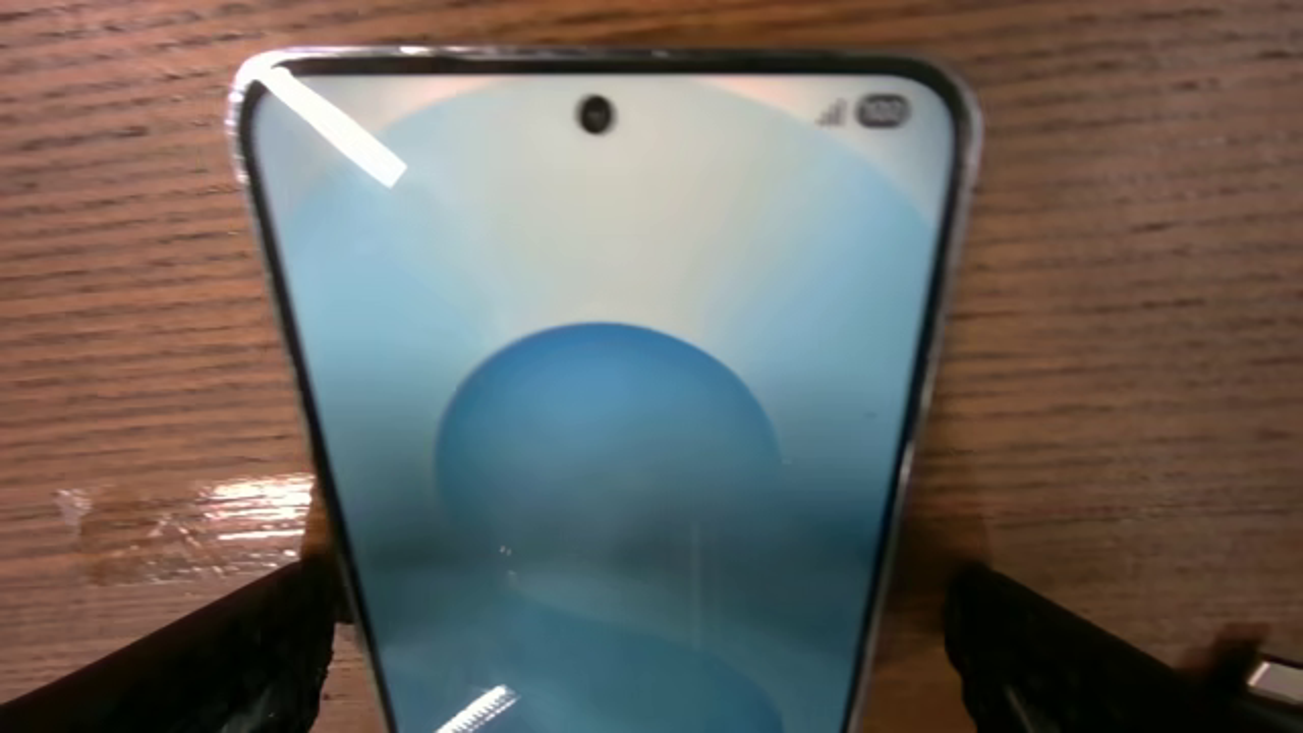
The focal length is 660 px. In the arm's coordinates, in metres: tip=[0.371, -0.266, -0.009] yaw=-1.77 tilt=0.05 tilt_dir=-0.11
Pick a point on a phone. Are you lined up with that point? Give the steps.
Phone: at (607, 245)
Where the gripper would land: (646, 602)
Offset right in the image ~ -0.004 m
Offset up in the image ~ 0.052 m
Image right, in the arm's axes = (cos(yaw), sin(yaw)) = (cos(-1.77), sin(-1.77)) = (-0.198, -0.980)
Image up, in the arm's axes = (-sin(yaw), cos(yaw)) = (0.980, -0.198)
Move = offset right * image right + offset up * image up = -0.004 * (-0.198, -0.980) + 0.052 * (0.980, -0.198) = (0.052, -0.006) m
Goal = tip + move = (0.371, -0.266) + (0.052, -0.006) = (0.423, -0.272) m
Length of the move = sqrt(0.052**2 + (-0.006)**2) = 0.052 m
Lined up (within 0.02 m)? 0.052 >= 0.02, so no
